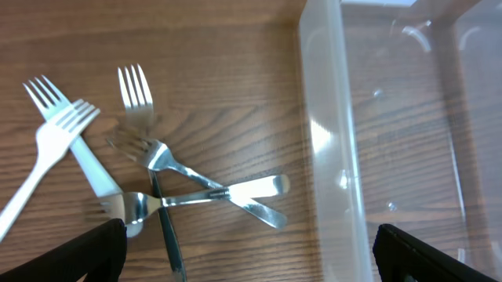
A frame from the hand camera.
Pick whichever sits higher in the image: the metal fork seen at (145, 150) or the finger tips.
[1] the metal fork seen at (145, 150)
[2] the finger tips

[1] the metal fork seen at (145, 150)

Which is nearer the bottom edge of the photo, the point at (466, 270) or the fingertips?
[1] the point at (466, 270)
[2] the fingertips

[1] the point at (466, 270)

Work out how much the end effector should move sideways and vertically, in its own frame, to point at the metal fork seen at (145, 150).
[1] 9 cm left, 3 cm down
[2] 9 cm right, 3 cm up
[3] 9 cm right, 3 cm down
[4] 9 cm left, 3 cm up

[1] 9 cm left, 3 cm down

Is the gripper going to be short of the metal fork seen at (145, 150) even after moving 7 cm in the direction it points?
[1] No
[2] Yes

[2] Yes

